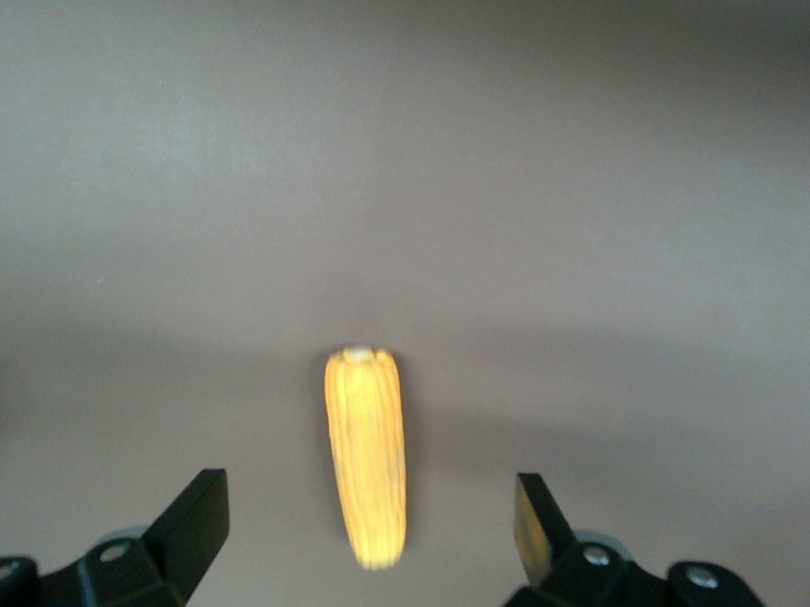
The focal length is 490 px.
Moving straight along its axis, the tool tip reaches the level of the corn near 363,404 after 158mm.
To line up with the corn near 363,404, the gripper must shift left.
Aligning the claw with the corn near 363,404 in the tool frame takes 17mm to the left and 24mm down.
